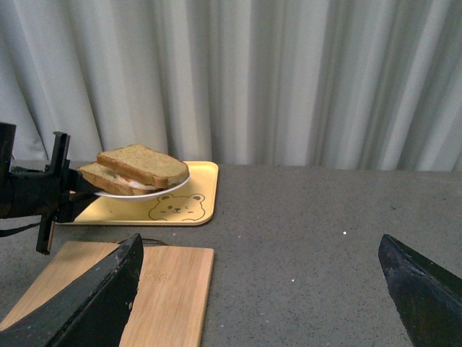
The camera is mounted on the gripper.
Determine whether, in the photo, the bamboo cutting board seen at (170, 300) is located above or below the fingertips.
below
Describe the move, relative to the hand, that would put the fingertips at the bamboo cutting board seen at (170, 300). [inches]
left: 3.4; down: 9.8; forward: 6.4
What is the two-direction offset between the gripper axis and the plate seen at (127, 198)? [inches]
left: 6.8; down: 7.4
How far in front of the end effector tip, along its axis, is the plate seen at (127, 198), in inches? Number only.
11.8
